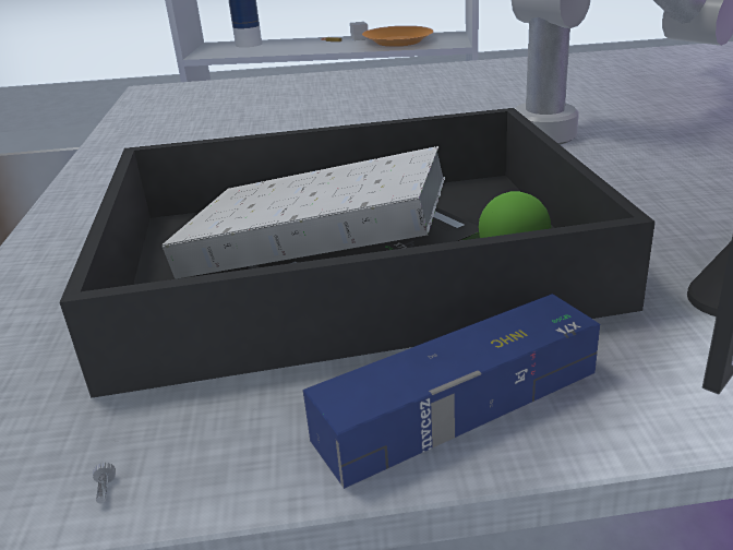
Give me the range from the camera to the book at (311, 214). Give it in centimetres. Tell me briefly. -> About 55.6 cm from the camera.
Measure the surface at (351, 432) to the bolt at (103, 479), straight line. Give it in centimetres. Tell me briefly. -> Around 14.5 cm, point to point.
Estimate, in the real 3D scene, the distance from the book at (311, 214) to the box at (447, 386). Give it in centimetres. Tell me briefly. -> Looks like 20.8 cm.
